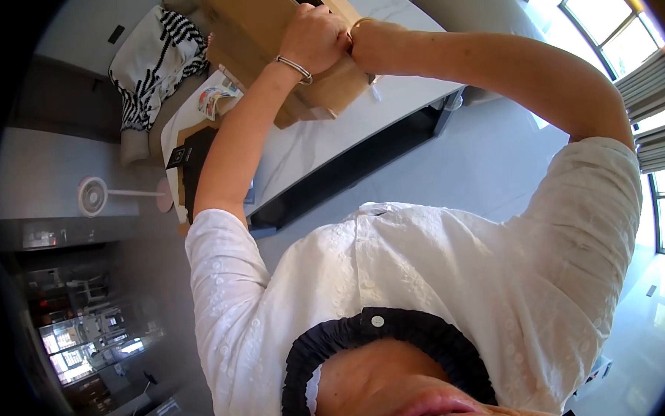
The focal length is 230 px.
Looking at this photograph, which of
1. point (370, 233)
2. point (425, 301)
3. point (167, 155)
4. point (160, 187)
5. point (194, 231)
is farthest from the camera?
point (160, 187)

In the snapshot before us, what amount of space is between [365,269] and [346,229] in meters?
0.072

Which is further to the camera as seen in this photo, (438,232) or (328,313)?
(438,232)

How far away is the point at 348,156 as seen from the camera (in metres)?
1.303

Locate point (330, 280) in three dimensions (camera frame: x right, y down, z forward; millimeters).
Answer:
(-2, 65, 203)

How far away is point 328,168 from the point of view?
4.411 ft

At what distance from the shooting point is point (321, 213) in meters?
1.442

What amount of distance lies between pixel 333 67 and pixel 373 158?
3.425 feet

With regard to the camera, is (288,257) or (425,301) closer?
(425,301)

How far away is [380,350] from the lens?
0.153m

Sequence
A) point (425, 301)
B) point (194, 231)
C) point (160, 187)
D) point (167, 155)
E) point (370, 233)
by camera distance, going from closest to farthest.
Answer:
1. point (425, 301)
2. point (194, 231)
3. point (370, 233)
4. point (167, 155)
5. point (160, 187)

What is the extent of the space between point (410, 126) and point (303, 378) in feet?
4.274

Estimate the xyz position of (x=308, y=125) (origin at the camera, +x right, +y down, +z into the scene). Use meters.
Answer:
(-0.078, -0.258, 0.695)

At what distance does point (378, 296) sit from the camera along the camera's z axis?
0.189 meters

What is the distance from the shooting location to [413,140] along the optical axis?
1.240m

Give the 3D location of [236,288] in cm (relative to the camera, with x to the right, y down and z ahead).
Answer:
(-9.2, 7.5, 19.9)

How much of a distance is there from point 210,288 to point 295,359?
0.108 meters

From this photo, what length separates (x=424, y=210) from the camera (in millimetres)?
271

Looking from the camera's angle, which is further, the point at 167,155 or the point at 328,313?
the point at 167,155

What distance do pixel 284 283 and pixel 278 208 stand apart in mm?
1186

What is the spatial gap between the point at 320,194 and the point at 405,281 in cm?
123.2

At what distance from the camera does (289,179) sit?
713 mm

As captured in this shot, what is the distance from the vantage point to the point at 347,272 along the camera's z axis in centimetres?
22.4
